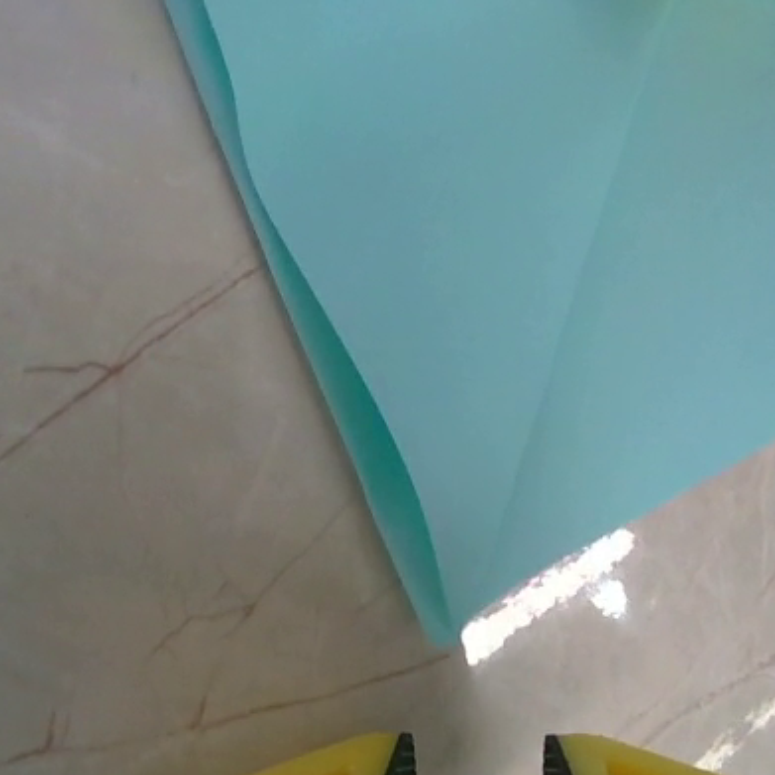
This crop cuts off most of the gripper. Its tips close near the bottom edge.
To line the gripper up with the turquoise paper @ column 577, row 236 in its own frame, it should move 0.013 m right and 0.057 m up.
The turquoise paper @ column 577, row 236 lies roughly 0.067 m from the fingertips.
